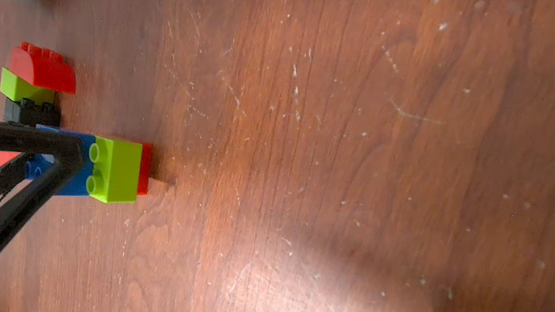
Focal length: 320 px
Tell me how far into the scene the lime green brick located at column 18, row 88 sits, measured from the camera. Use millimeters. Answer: 258 mm.
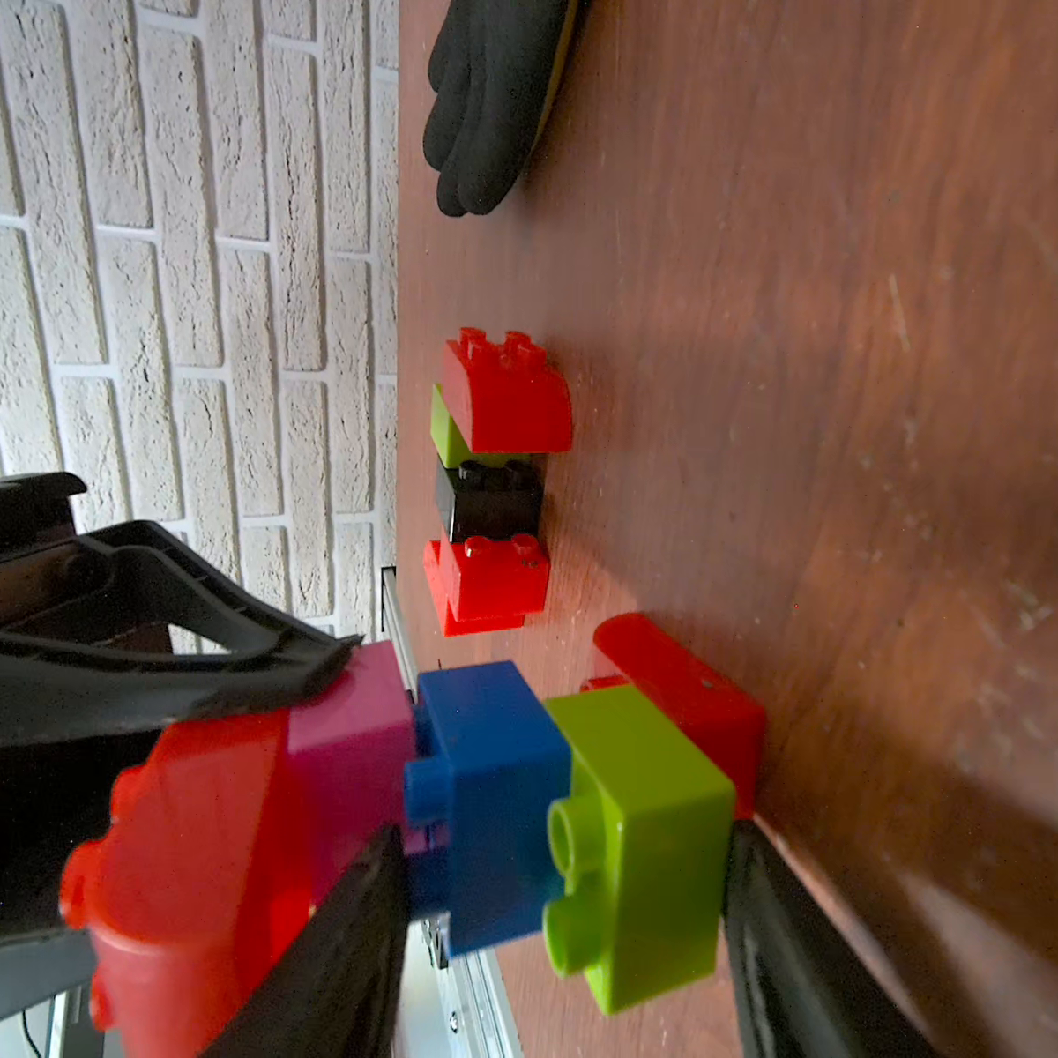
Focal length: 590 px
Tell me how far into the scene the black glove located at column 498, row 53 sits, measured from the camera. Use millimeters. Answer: 161 mm.
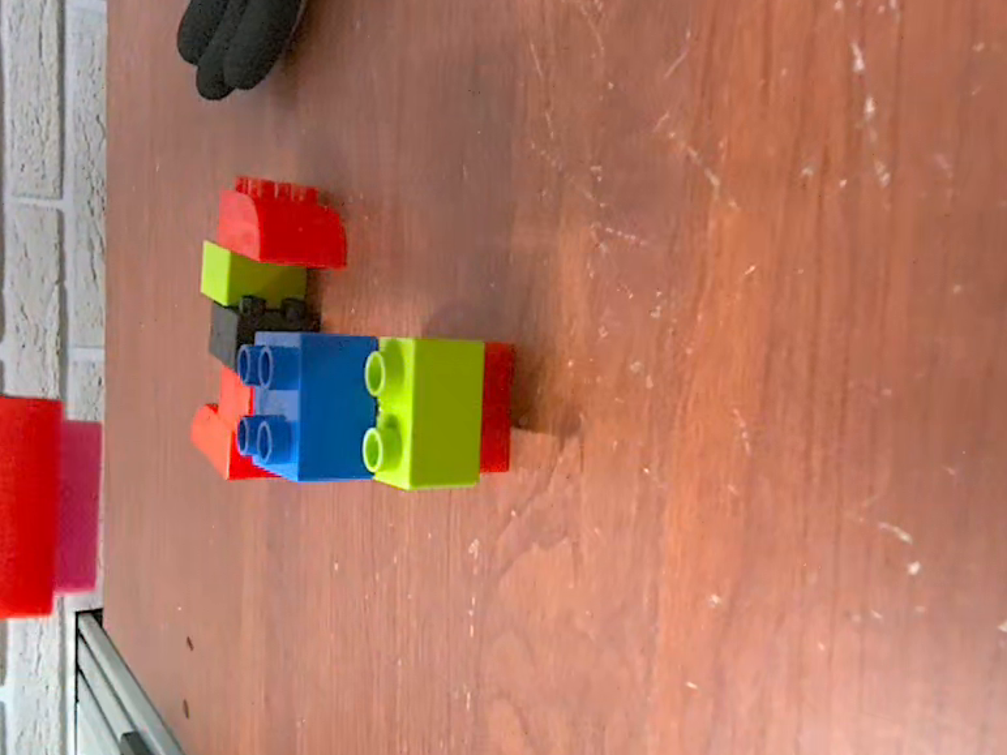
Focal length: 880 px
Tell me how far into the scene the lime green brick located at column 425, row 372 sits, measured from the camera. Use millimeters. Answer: 192 mm.
